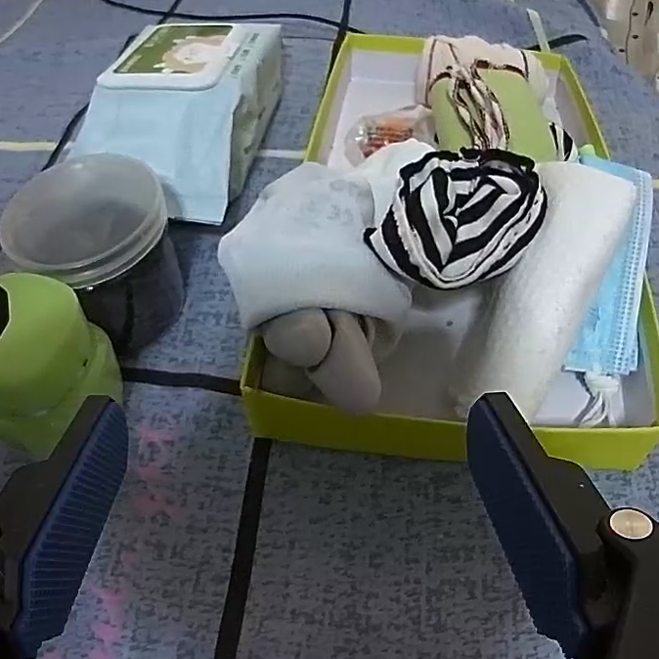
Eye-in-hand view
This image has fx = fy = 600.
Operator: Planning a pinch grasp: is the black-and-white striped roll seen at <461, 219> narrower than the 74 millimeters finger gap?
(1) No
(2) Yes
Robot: (2)
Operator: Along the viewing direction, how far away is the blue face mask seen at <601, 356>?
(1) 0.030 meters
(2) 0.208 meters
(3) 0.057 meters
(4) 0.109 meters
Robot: (2)
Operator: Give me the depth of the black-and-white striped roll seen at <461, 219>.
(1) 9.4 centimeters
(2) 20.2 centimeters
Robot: (2)
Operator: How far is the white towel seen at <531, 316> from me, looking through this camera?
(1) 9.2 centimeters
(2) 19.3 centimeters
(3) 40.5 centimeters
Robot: (2)
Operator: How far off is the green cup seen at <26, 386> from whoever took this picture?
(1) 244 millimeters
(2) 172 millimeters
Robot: (2)
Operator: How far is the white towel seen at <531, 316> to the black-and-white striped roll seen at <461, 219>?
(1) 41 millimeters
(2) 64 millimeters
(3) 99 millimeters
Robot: (1)
